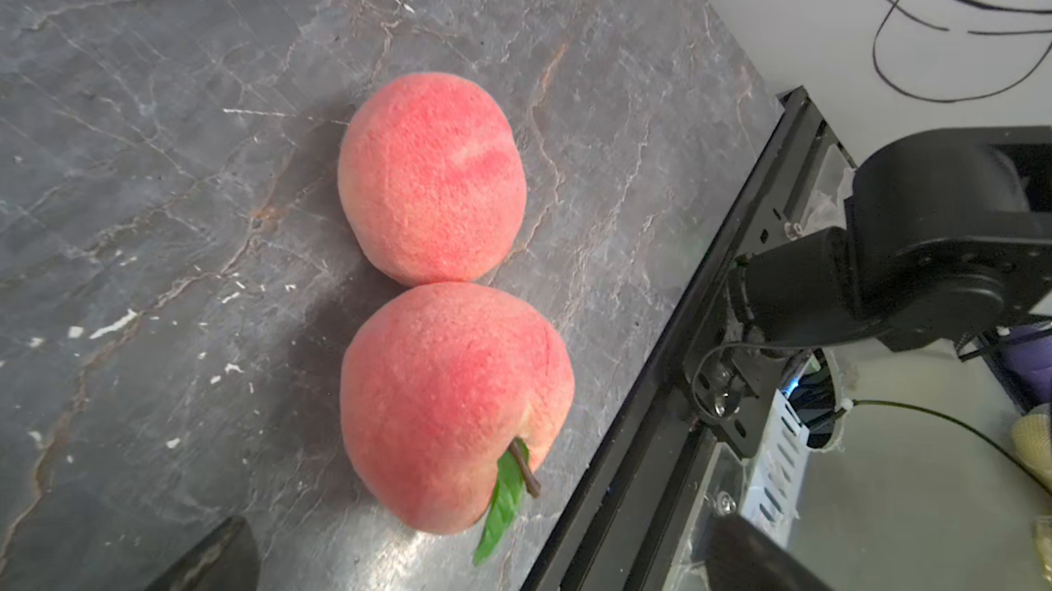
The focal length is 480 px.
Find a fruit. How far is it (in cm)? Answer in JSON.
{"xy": [429, 162], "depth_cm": 16.2}
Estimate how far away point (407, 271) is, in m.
0.181
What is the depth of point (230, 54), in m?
0.208
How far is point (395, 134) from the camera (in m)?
0.163
